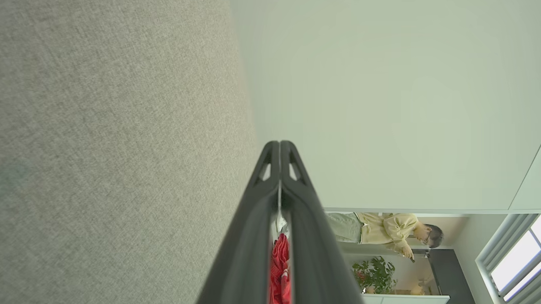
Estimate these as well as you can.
(1) What's the depth of the point at (x=108, y=27) in this frame, in cm? Answer in JSON.
Solution: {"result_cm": 13.3}
(2) what depth is the point at (x=40, y=230) at
In cm, please. Answer in JSON.
Solution: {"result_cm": 11.4}
(3) How far from the camera would you say the point at (x=190, y=291) is, in cm? Answer in JSON.
Solution: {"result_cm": 23.3}
(4) What's farther from the viewpoint: the point at (x=66, y=24) or the point at (x=179, y=121)? Answer in JSON.
Solution: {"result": "point at (x=179, y=121)"}
(5) In terms of distance to the camera, which is greater: the point at (x=43, y=129) or the point at (x=237, y=173)? Answer in JSON.
Solution: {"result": "point at (x=237, y=173)"}
(6) Measure the point at (x=66, y=24) to the point at (x=179, y=121), straight line. In cm, please. Answer in JSON.
Solution: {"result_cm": 9.9}
